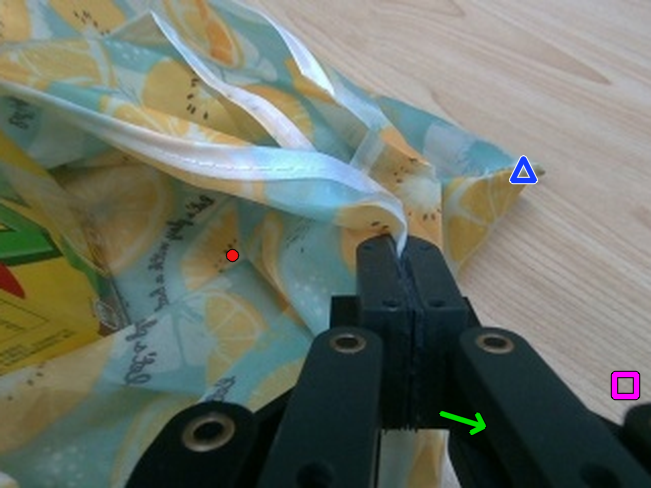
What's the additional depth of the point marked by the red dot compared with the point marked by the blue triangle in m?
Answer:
0.021 meters.
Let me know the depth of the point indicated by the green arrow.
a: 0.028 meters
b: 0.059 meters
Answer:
b
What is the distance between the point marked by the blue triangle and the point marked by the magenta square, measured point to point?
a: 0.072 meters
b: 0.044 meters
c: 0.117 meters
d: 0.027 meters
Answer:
a
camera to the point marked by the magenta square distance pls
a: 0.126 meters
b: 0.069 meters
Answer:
a
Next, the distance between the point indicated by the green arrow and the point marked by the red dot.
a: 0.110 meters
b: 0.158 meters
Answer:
a
